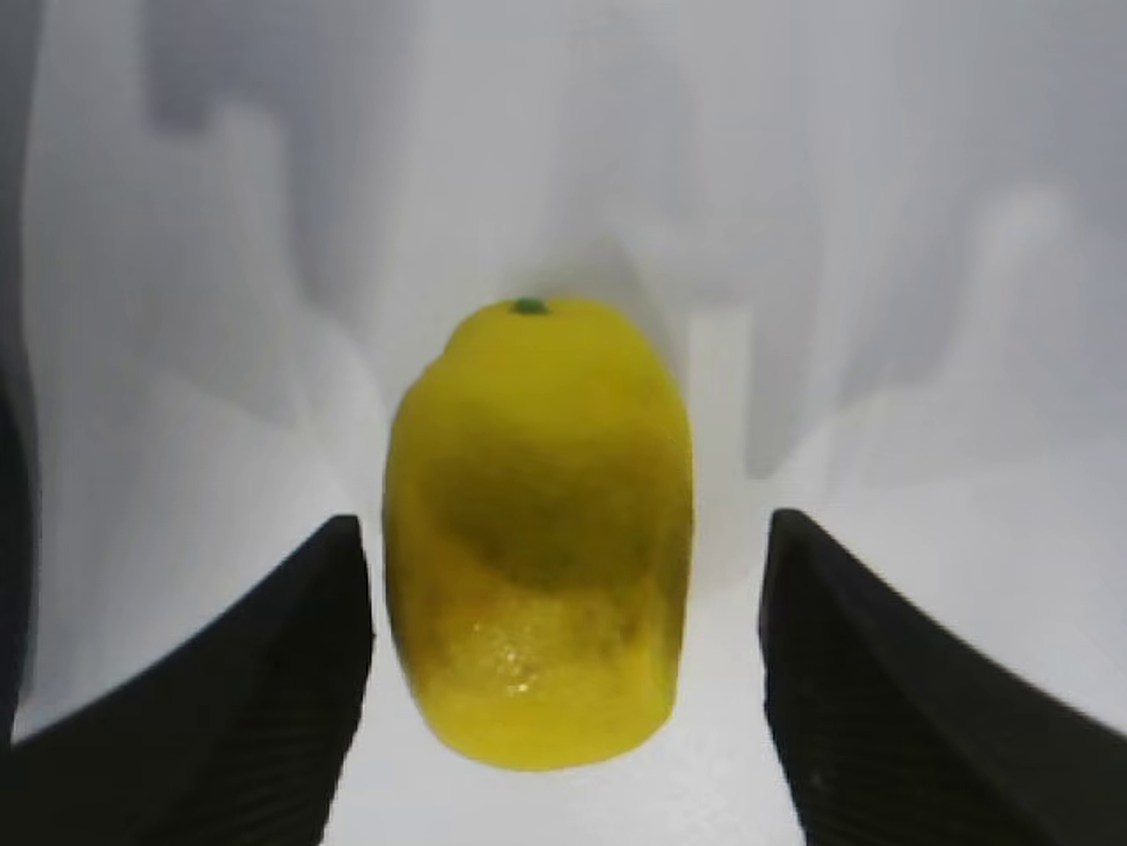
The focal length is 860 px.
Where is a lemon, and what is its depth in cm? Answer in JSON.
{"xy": [537, 538], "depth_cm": 11.3}
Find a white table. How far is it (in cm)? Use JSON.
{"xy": [879, 267], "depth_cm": 14.0}
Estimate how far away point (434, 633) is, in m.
0.117
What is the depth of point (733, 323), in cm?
14.5
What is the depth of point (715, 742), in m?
0.164
